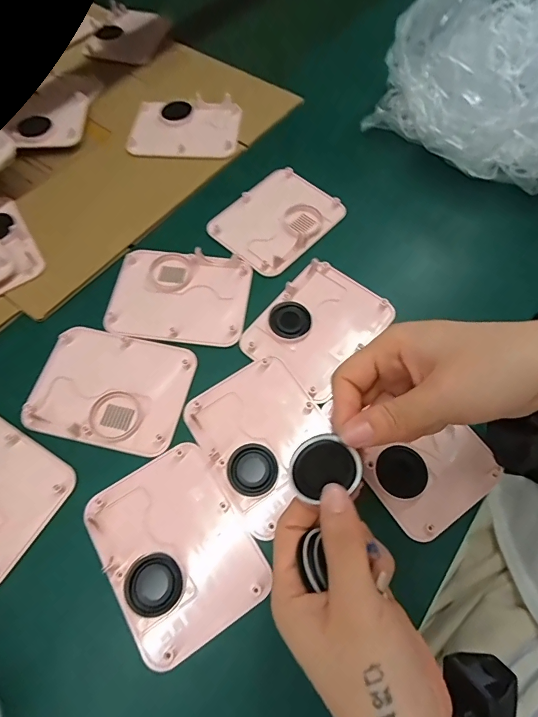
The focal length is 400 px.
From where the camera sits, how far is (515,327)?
0.21 metres

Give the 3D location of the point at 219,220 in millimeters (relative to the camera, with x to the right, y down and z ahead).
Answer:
(-51, -144, 420)

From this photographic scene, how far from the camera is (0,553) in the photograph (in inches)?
11.25

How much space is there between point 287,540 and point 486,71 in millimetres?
474

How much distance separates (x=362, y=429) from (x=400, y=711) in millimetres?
114

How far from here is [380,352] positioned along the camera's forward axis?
0.722 ft

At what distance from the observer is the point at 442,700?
0.18 meters

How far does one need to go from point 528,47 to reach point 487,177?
0.12 metres

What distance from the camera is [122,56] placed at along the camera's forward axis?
0.56 metres

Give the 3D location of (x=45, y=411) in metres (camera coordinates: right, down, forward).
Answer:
(-0.182, 0.043, 0.328)

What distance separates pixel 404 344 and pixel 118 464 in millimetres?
234

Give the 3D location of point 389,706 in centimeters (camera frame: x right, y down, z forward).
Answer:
(4.8, 13.9, 16.1)

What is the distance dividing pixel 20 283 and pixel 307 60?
50.68 inches

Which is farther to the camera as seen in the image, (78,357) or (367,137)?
(367,137)

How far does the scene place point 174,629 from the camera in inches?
10.46

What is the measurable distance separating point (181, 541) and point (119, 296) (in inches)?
8.81

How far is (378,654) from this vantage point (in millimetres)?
167

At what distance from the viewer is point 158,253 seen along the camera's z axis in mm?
403

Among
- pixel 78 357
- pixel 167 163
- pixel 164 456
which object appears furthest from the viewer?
pixel 167 163

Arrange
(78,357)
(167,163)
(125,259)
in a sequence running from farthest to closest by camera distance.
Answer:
(167,163)
(125,259)
(78,357)

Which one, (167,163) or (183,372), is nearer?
(183,372)

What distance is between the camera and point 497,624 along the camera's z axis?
0.35 meters
